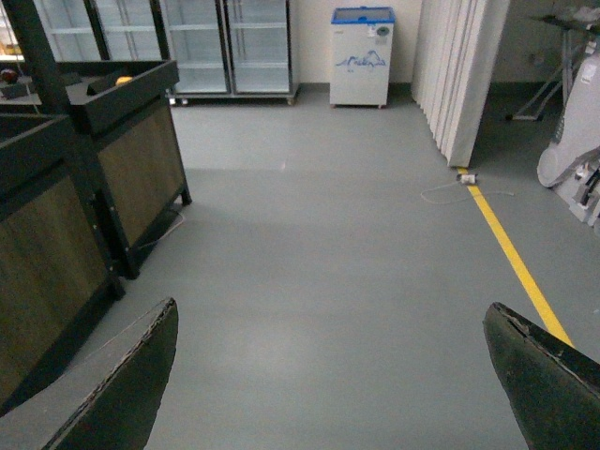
Q: Point 547,394 or point 20,330: which one is farther away from the camera?
(A) point 547,394
(B) point 20,330
A: B
Q: Which is closest to the camera between point 11,330 and point 538,356?
(A) point 538,356
(B) point 11,330
A: A
Q: Say which is more distant from the camera: point 512,353 or point 96,386.
(A) point 96,386
(B) point 512,353
A: B
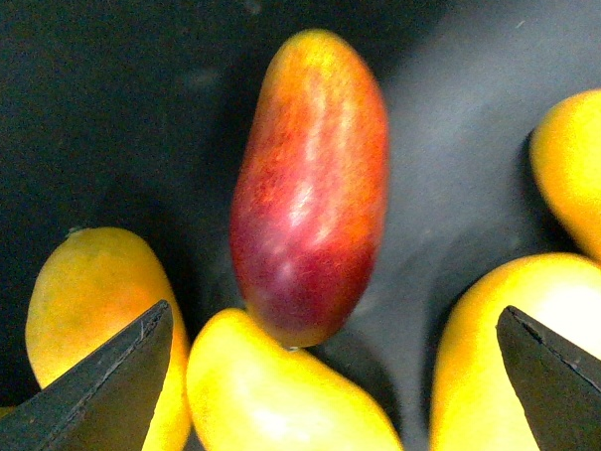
Q: The dark red mango at 310,184 or point 522,401: which one is farther away from the camera?
(A) the dark red mango at 310,184
(B) point 522,401
A: A
Q: Which is closest to the camera between point 535,316 and point 434,216?
(A) point 434,216
(B) point 535,316
A: B
